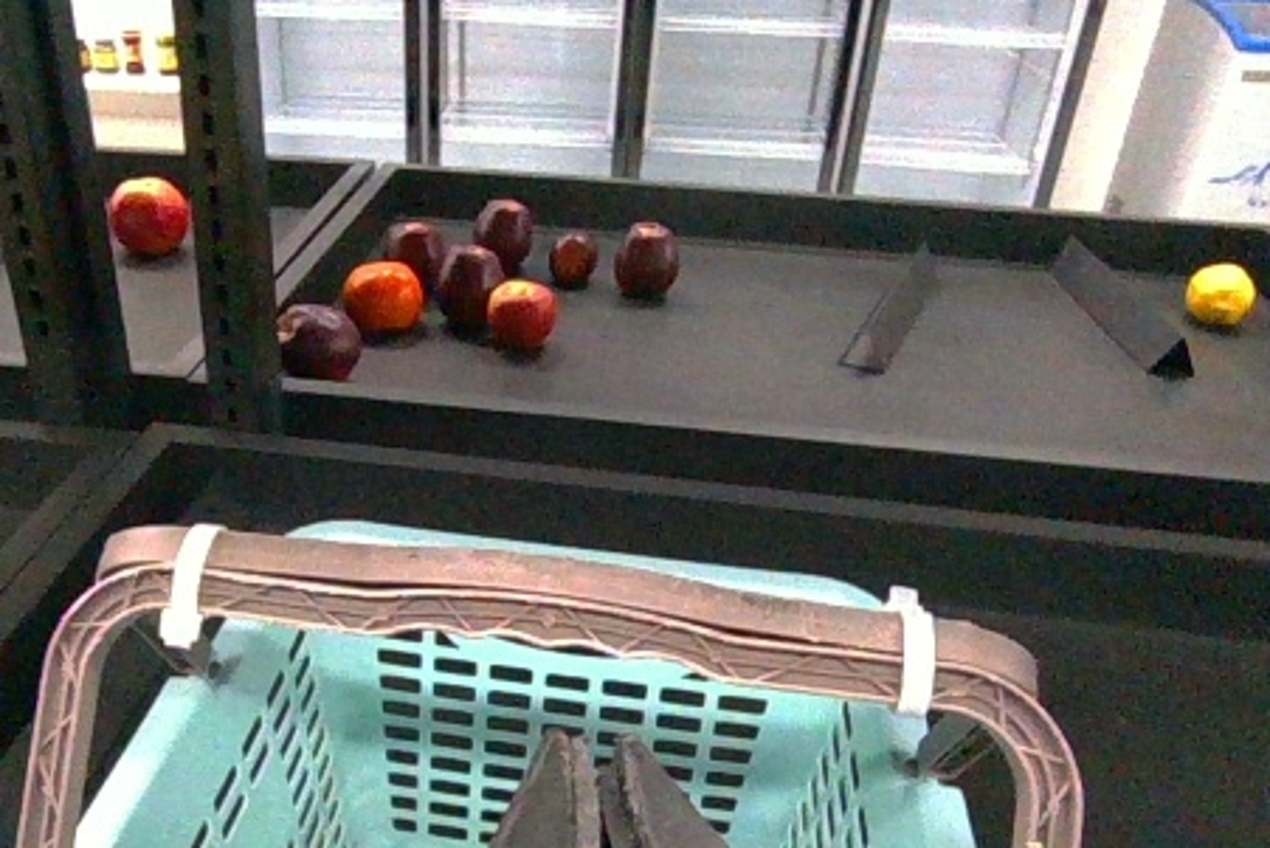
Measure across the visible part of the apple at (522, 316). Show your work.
True size ≈ 7.7 cm
Edge pixels: (522, 280), (522, 350)
Size in pixels = 350 − 280 = 70 px
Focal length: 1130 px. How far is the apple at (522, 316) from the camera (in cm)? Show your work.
Distance = focal length × true size ÷ size in pixels = 1130 × 7.7 ÷ 70 = 124.3 cm
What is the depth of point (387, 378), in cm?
117.4
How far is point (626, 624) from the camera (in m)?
0.31
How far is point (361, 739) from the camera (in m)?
0.56
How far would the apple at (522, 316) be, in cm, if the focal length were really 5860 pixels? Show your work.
Distance = focal length × true size ÷ size in pixels = 5860 × 7.7 ÷ 70 = 644.6 cm
